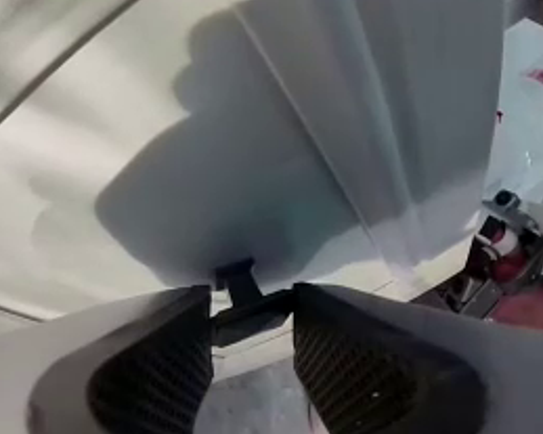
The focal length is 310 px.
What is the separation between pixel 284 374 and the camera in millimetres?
955

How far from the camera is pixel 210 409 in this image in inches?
23.30

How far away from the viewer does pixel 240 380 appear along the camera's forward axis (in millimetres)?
739

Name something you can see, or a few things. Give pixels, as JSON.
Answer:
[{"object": "small dark drawer handle", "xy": [240, 290]}]

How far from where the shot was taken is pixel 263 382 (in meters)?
0.83

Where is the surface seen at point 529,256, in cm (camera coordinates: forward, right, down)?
(25.7, 23.5, 4.8)

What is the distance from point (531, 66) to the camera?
2.497ft

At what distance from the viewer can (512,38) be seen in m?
0.87

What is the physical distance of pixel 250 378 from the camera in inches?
30.94

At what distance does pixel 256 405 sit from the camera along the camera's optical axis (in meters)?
0.75
